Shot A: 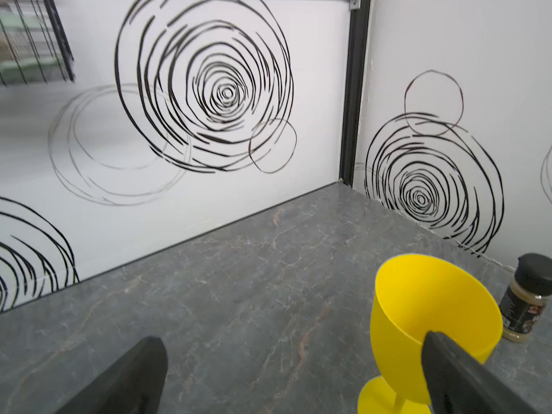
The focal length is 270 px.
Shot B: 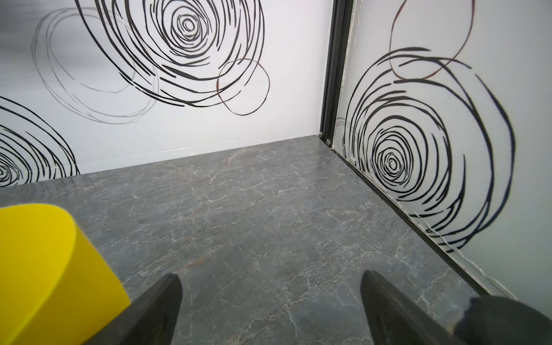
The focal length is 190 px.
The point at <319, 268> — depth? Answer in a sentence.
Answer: I'd estimate 23.3 centimetres.
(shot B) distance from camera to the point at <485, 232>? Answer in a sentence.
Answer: That's 24.2 centimetres.
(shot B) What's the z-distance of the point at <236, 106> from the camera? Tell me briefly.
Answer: Approximately 47.2 centimetres.
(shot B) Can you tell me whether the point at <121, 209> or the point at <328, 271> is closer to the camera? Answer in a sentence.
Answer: The point at <328, 271> is closer to the camera.
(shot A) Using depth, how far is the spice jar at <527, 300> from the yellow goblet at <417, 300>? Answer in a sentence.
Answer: They're about 18.1 centimetres apart.
